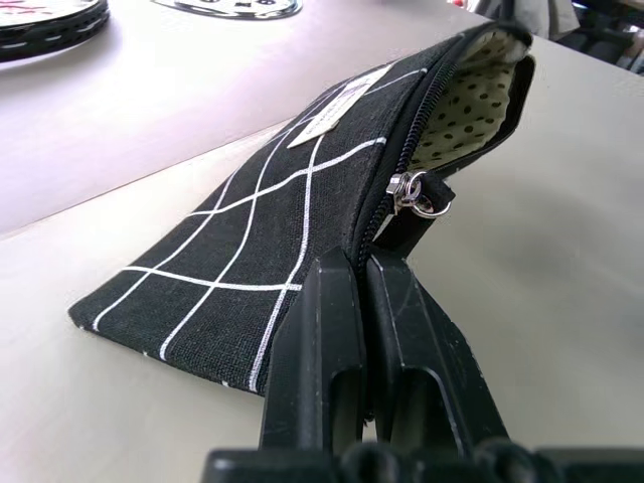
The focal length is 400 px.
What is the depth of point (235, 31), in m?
0.356
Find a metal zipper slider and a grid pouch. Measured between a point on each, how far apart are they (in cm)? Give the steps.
Metal zipper slider: at (406, 185), depth ~ 9.5 cm
Grid pouch: at (367, 155), depth ~ 10.9 cm
Gap across the image ~ 1.3 cm
Depth gap = 10.9 - 9.5 = 1.4 cm
Distance = sqrt(gap across the image**2 + depth gap**2) = sqrt(1.3**2 + 1.4**2) = 1.9 cm
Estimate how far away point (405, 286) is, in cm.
7.3
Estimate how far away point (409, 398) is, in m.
0.062
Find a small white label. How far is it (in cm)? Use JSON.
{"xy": [325, 121], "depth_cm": 15.0}
